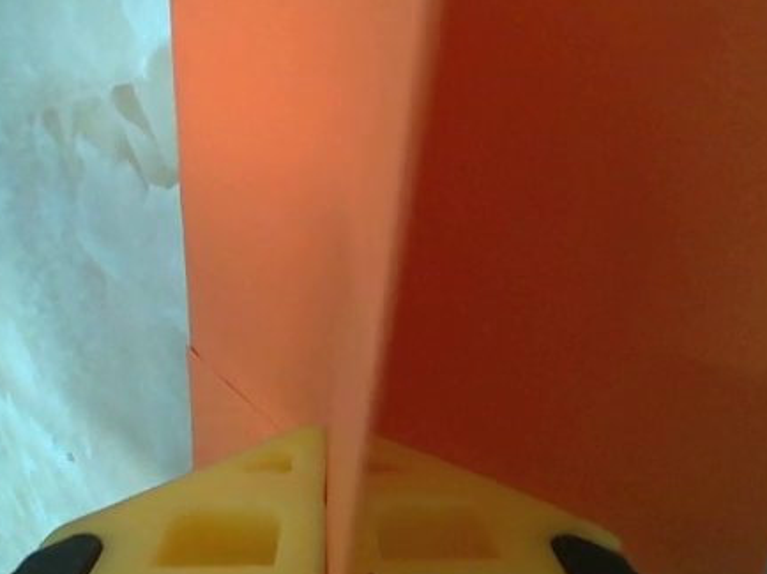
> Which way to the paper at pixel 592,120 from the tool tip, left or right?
Right.
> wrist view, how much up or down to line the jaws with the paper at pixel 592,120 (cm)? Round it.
5 cm up.
